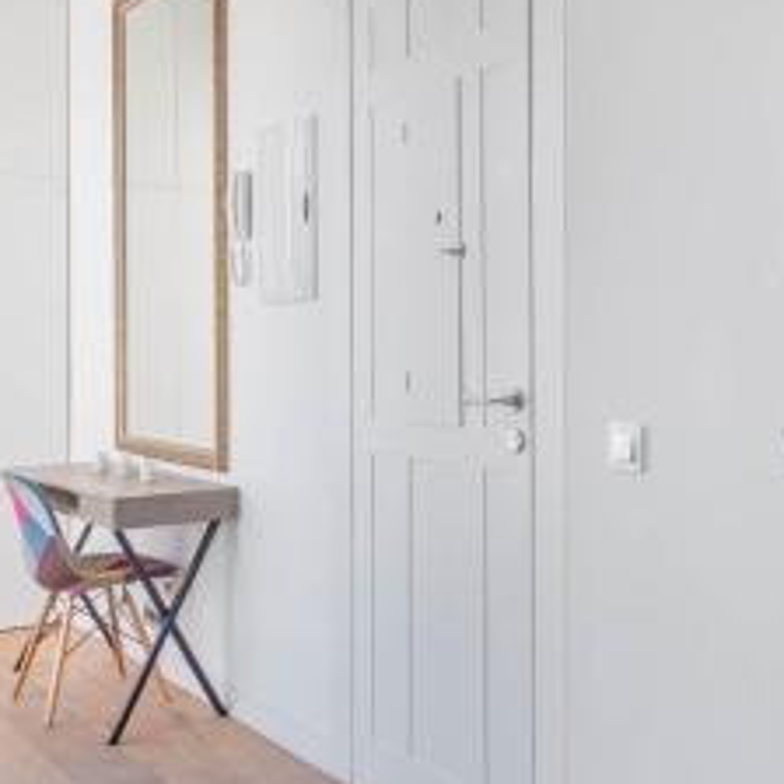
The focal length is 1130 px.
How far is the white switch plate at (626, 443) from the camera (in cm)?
222.3
